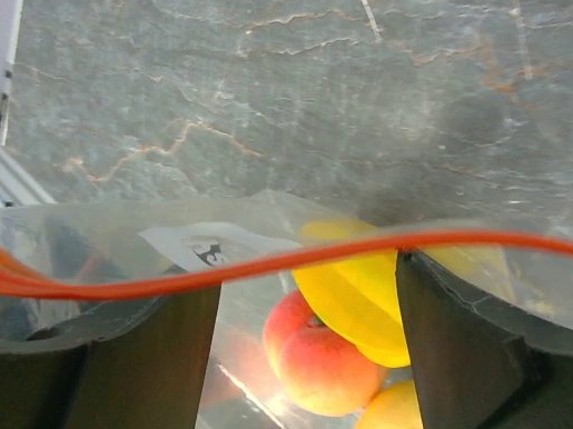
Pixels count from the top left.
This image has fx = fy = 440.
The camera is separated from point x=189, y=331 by 11 cm.
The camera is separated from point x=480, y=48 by 23 cm.
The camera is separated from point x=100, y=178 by 44 cm.
